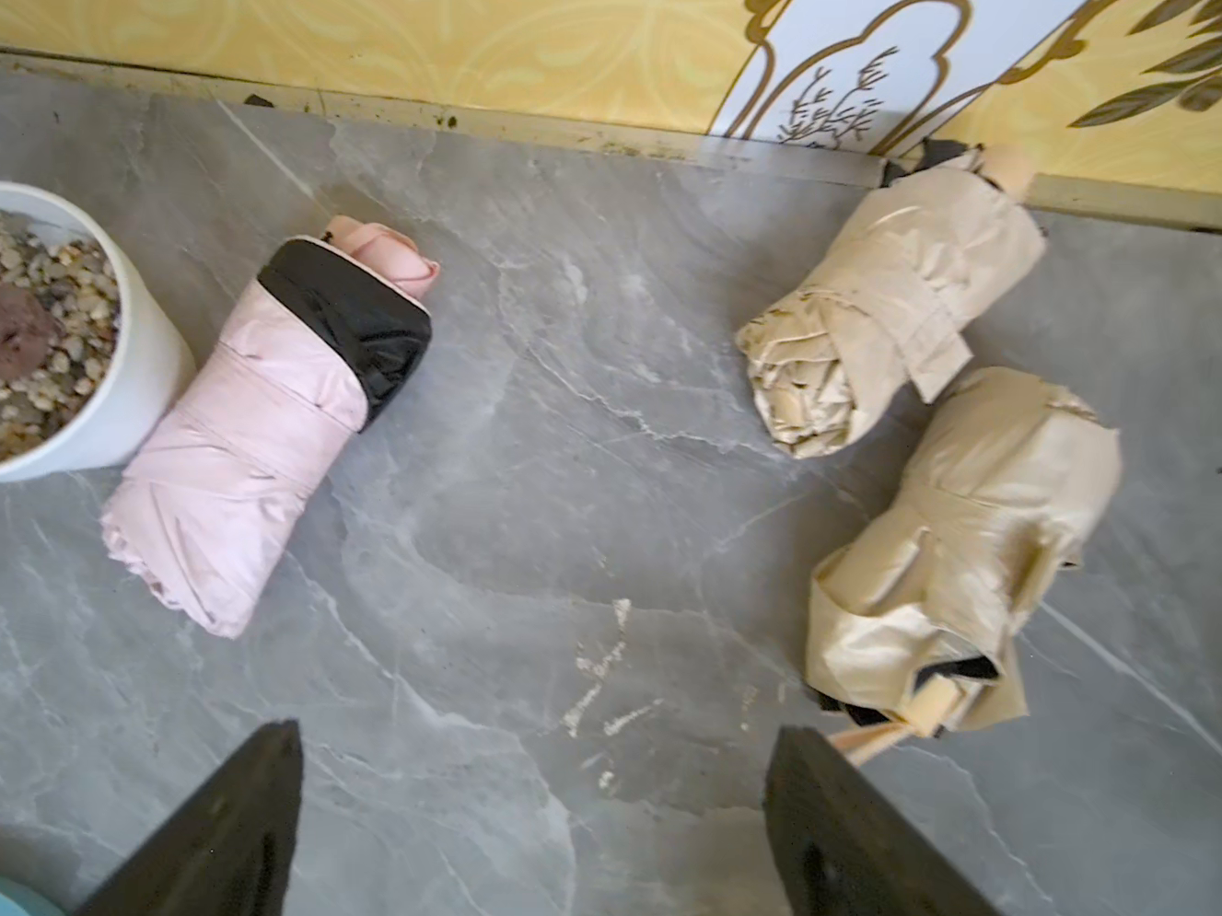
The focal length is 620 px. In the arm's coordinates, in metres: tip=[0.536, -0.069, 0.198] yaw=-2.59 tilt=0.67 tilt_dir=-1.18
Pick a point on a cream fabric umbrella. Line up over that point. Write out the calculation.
Cream fabric umbrella: at (942, 238)
Going straight down, the gripper lands at: (476, 617)
Error right in the picture ≈ 0.203 m
Error up in the picture ≈ 0.154 m
Picture right, in the arm's axes = (cos(yaw), sin(yaw)) = (cos(-2.59), sin(-2.59)) = (-0.852, -0.524)
Picture up, in the arm's axes = (-sin(yaw), cos(yaw)) = (0.524, -0.852)
Move = error right × picture right + error up × picture up = 0.203 × (-0.852, -0.524) + 0.154 × (0.524, -0.852) = (-0.092, -0.238) m
Target = tip + move = (0.536, -0.069) + (-0.092, -0.238) = (0.444, -0.307) m
Length of the move = √((-0.092)² + (-0.238)²) = 0.255 m
Lined up to begin with (within 0.02 m)? 0.255 ≥ 0.02, so no
